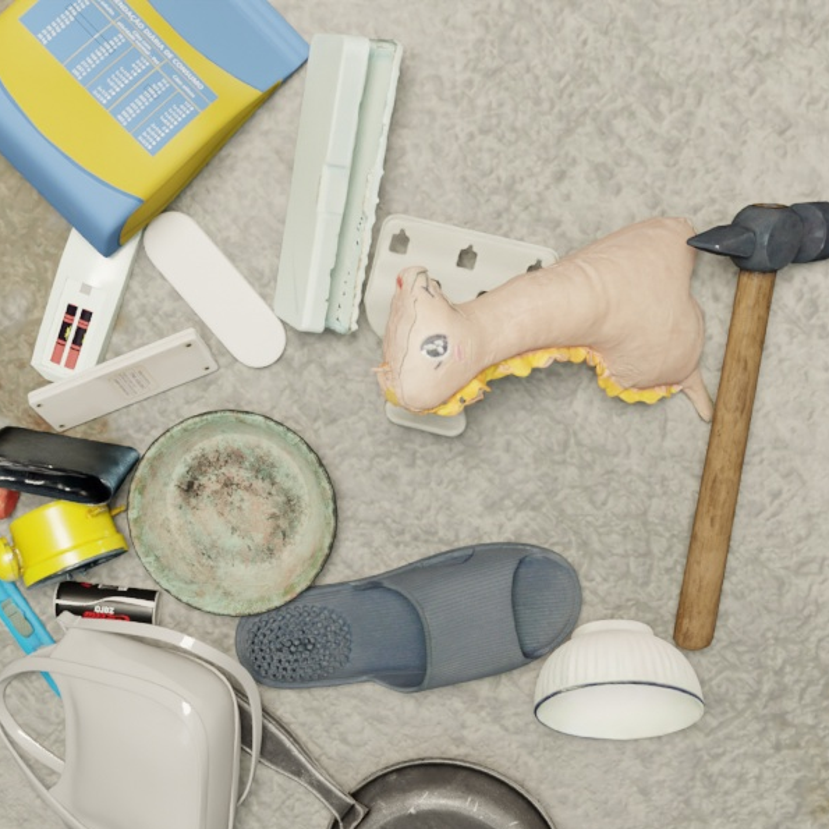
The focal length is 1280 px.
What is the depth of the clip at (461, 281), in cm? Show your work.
Opposite edges: (471, 229), (423, 431)
Physical span ≈ 14.8 cm
Span in the image = √((471 - 423)² + (431 - 229)²) = 208 px
Distance from the camera = focal length × physical span / span in the image = 1280 × 14.8 / 208 = 91.1 cm
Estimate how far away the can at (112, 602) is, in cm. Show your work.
Opposite edges: (54, 597), (158, 606)
Physical span ≈ 8.1 cm
Span in the image = √((158 - 54)² + (606 - 597)²) = 104 px
Distance from the camera = focal length × physical span / span in the image = 1280 × 8.1 / 104 = 99.7 cm
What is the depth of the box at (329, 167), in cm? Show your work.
Opposite edges: (358, 37), (314, 333)
Physical span ≈ 20.7 cm
Span in the image = √((358 - 314)² + (333 - 37)²) = 299 px
Distance from the camera = focal length × physical span / span in the image = 1280 × 20.7 / 299 = 88.6 cm
